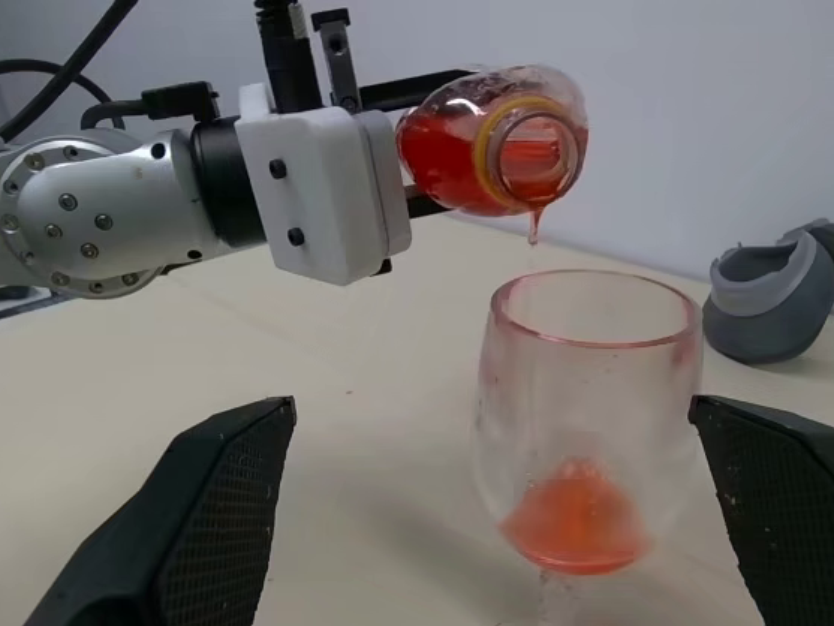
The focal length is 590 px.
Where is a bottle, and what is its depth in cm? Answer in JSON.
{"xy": [496, 143], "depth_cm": 17.9}
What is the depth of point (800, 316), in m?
0.425
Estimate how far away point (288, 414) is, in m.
0.099
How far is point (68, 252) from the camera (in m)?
0.206
